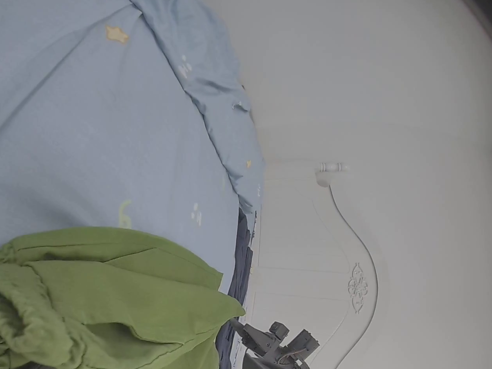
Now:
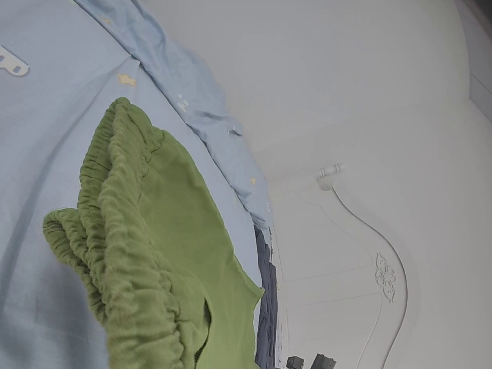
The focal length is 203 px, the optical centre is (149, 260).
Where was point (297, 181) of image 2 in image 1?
[296, 169]
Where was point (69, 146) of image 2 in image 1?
[7, 135]
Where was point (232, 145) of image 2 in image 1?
[234, 121]
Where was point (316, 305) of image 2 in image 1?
[284, 298]
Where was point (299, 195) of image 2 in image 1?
[294, 184]
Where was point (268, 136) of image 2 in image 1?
[277, 114]
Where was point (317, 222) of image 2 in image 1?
[305, 216]
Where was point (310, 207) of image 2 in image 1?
[302, 198]
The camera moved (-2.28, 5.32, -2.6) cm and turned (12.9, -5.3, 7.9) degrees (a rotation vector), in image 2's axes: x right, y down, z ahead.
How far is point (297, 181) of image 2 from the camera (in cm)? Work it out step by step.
In image 1: (296, 169)
Lens distortion: too large to triangulate
Depth ≈ 104.3 cm
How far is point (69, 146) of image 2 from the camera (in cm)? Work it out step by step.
In image 1: (7, 135)
Lens distortion: too large to triangulate
Depth ≈ 15.1 cm
